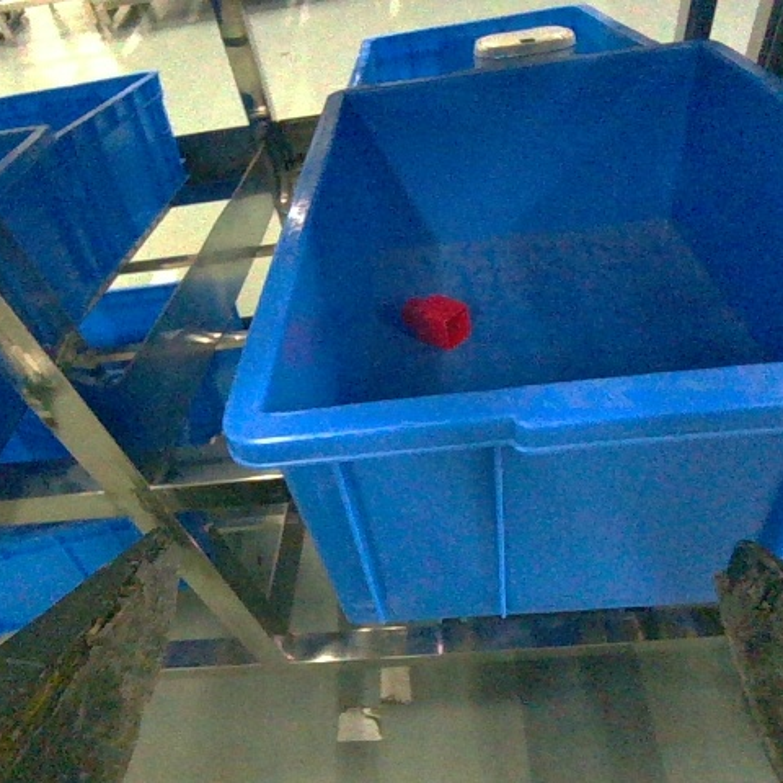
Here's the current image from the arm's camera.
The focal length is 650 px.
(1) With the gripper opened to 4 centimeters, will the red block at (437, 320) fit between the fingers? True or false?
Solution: false
